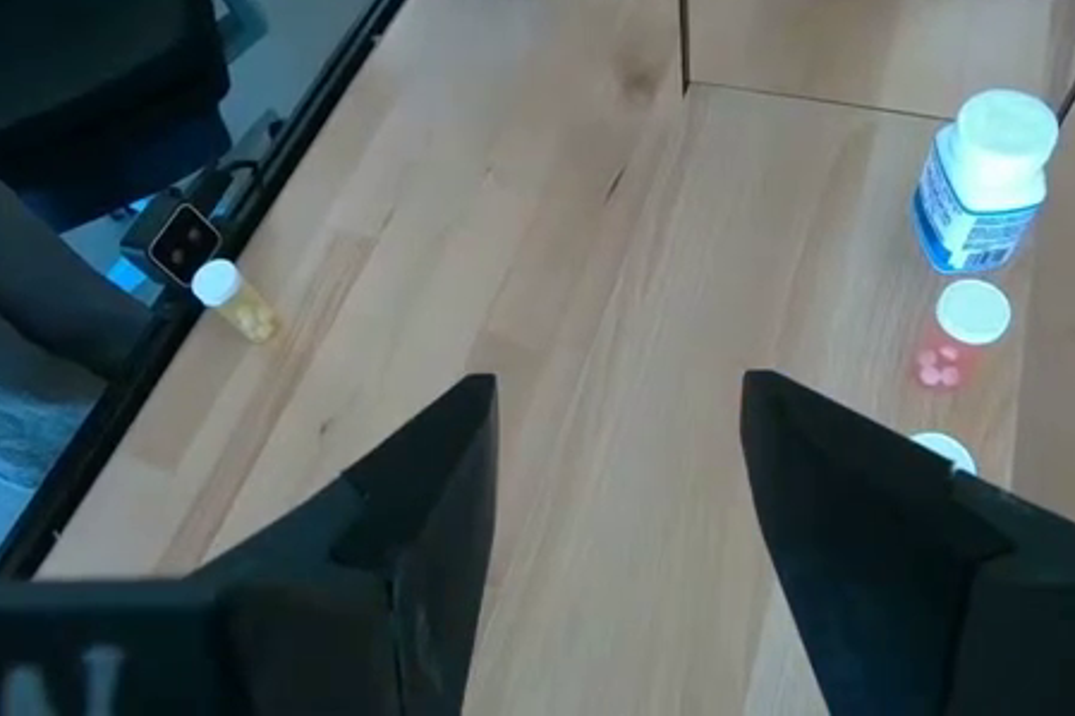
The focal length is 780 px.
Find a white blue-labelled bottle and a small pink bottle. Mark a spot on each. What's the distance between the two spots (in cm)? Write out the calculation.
White blue-labelled bottle: pixel (978, 199), depth ≈ 33.7 cm
Small pink bottle: pixel (973, 317), depth ≈ 31.0 cm
Difference across the image ≈ 5.3 cm
Depth difference = 33.7 - 31.0 = 2.7 cm
Straight-line distance = √(difference across the image² + depth difference²) = √(5.3² + 2.7²) = 5.9 cm
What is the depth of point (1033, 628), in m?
0.053
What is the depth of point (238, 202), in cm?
54.0
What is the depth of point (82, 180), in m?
1.010
